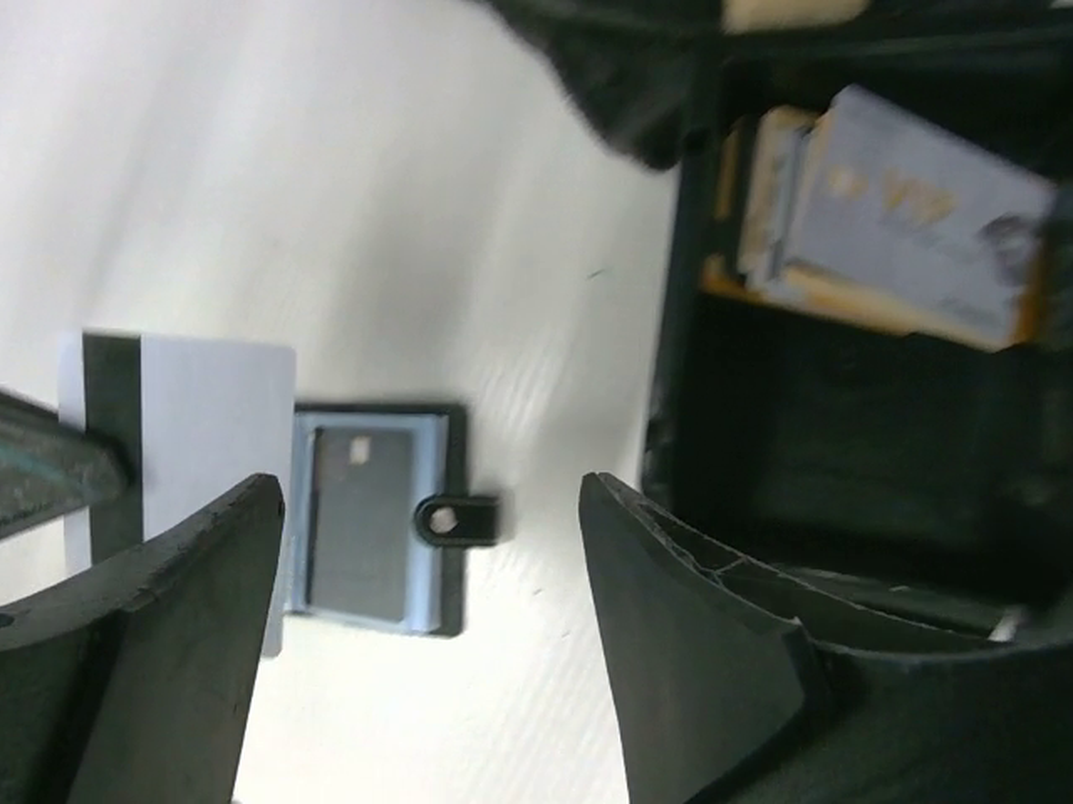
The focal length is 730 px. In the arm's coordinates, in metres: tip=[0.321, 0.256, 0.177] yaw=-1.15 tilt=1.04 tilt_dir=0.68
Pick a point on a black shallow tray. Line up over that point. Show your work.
Black shallow tray: at (921, 468)
Where the gripper would land: (593, 480)
Gap right in the picture ~ 0.117 m
Gap up in the picture ~ 0.005 m
Picture right, in the arm's axes = (cos(yaw), sin(yaw)) = (cos(-1.15), sin(-1.15)) = (0.408, -0.913)
Picture up, in the arm's axes = (-sin(yaw), cos(yaw)) = (0.913, 0.408)
Move = gap right * picture right + gap up * picture up = 0.117 * (0.408, -0.913) + 0.005 * (0.913, 0.408) = (0.052, -0.105) m
New position = tip + move = (0.321, 0.256) + (0.052, -0.105) = (0.373, 0.151) m
Distance to move = sqrt(0.052**2 + (-0.105)**2) = 0.117 m
Lined up to begin with (within 0.02 m)? 0.117 >= 0.02, so no
